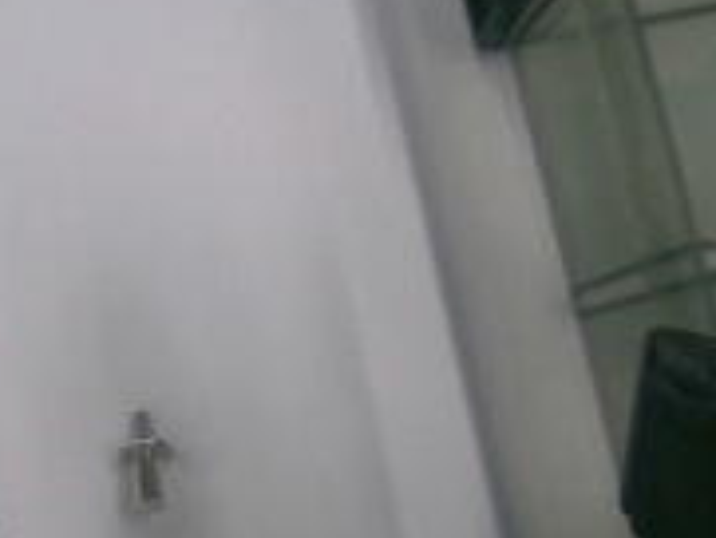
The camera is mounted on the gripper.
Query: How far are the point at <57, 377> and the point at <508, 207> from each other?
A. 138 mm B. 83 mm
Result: B.
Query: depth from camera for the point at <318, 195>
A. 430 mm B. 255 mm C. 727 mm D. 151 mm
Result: D.
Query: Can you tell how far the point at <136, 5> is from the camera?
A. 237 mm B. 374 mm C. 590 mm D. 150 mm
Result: D.
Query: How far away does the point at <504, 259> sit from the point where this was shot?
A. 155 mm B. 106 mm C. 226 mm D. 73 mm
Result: A.
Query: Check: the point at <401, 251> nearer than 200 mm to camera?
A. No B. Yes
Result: B.
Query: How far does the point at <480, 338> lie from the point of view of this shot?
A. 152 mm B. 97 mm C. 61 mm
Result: A.
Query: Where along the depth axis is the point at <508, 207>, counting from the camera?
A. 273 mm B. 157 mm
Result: B.
